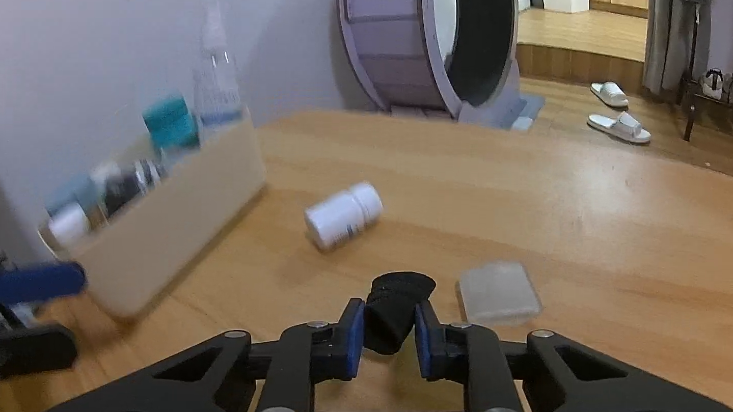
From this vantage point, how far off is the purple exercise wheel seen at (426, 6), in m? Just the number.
0.83
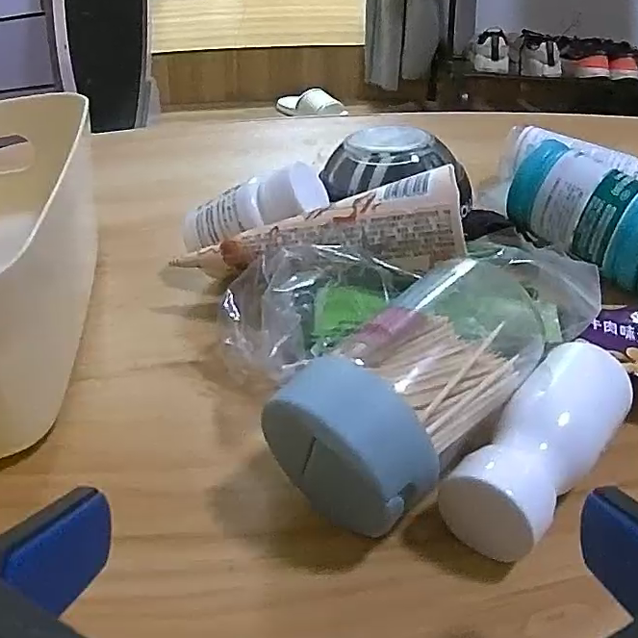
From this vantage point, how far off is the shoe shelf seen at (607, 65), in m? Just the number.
1.80
